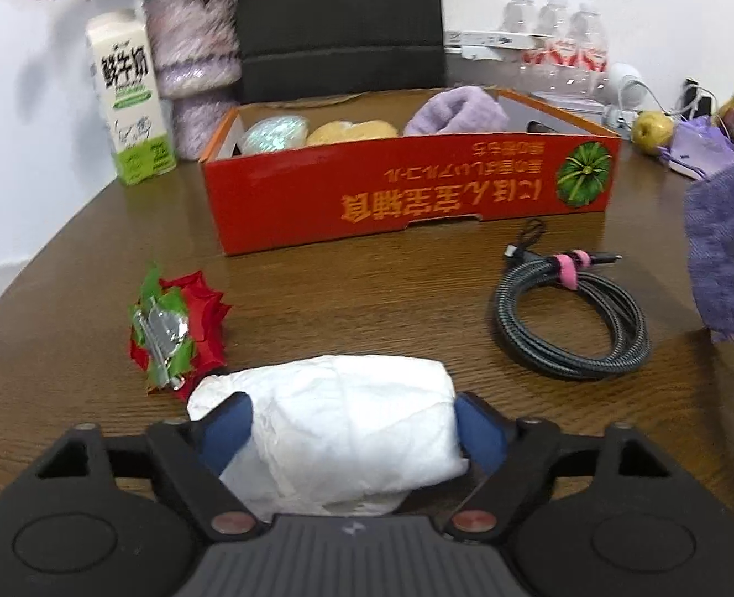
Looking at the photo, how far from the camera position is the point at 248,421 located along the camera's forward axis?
130 millimetres

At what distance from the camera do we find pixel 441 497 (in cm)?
13.5

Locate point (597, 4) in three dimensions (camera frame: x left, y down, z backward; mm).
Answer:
(-400, -504, -490)

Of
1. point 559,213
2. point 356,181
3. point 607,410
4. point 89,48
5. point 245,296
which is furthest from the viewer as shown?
point 89,48

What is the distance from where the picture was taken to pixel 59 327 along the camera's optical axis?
228mm

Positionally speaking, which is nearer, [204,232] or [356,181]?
[356,181]

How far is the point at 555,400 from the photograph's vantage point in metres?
0.17

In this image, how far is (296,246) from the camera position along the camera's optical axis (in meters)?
0.29

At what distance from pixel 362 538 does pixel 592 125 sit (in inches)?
15.01

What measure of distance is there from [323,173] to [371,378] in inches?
6.18

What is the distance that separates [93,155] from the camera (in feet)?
1.89

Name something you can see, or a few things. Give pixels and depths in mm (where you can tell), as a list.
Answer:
- tabletop (413, 309): 226 mm
- coiled braided cable (572, 313)
- red artificial rose (180, 324): 164 mm
- purple towel (456, 109): 352 mm

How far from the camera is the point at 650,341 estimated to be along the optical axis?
0.19 m

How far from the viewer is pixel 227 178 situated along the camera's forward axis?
0.24 metres

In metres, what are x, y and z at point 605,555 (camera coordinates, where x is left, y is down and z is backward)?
(-0.036, 0.038, -0.045)

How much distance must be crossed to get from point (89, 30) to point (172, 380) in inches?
19.18

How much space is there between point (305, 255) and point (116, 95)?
360mm

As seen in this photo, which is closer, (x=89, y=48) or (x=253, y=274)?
(x=253, y=274)
